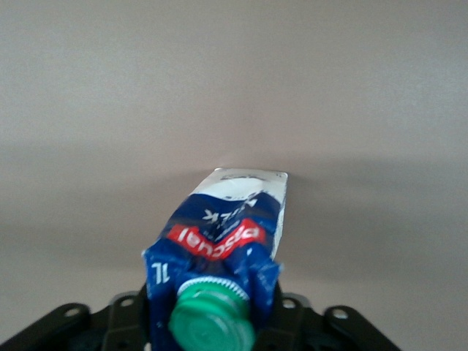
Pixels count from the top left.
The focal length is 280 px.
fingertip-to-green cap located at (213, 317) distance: 2.5 inches.
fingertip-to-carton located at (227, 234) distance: 2.0 inches.
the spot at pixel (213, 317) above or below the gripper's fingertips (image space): Below.
